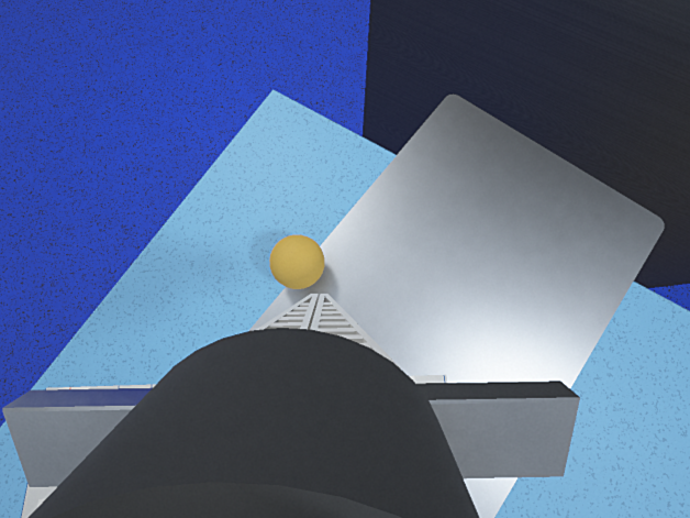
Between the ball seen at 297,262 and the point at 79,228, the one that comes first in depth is the ball seen at 297,262.
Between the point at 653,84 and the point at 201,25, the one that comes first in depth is the point at 653,84.
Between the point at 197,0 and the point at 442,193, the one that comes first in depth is the point at 442,193.
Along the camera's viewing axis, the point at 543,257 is 0.222 m out.
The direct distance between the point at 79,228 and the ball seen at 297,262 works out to 1.555 m.
